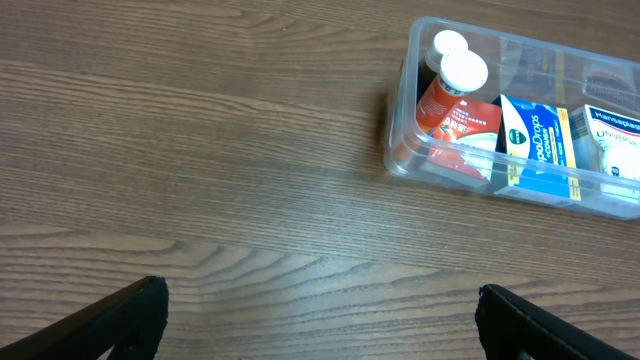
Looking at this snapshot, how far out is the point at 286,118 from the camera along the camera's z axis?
35.4 centimetres

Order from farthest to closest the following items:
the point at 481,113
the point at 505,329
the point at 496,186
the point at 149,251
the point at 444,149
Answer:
the point at 481,113 > the point at 496,186 > the point at 149,251 > the point at 444,149 > the point at 505,329

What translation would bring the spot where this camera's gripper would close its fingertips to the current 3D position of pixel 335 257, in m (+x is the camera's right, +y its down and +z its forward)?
(0.014, 0.039, 0.215)

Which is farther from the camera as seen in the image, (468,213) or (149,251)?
(468,213)

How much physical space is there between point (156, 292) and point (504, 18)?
542mm

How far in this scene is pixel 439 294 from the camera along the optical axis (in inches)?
12.29

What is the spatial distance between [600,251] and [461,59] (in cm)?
28.9

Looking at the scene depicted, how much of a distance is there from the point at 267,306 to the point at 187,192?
0.131 metres

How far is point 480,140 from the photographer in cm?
33.2

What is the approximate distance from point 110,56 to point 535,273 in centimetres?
50.8

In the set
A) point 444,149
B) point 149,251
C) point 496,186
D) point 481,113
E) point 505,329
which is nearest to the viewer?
point 505,329

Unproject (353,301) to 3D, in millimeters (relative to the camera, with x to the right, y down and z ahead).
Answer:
(29, 111, 299)

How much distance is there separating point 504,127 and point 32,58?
1.663ft

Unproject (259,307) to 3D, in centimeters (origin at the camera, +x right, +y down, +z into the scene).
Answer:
(-5.5, 11.2, 28.7)

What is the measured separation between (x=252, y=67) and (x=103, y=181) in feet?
0.635

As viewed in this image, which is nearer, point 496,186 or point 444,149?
point 444,149

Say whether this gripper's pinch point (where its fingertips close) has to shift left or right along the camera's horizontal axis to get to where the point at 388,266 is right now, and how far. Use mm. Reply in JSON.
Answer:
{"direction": "right", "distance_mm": 66}

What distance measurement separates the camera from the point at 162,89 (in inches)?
13.62

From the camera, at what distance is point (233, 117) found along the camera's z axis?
1.135ft

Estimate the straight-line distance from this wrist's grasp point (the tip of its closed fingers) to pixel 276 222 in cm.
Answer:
22.4

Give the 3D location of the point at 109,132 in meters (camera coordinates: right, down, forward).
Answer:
(-0.212, -0.048, 0.322)

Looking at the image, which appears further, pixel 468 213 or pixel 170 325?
pixel 468 213

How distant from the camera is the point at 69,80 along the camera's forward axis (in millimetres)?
335

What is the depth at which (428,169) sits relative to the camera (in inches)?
11.83

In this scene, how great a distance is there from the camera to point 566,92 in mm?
355

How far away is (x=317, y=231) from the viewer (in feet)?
1.040

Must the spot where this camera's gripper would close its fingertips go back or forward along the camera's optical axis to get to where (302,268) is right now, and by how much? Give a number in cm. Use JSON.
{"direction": "forward", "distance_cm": 20.8}
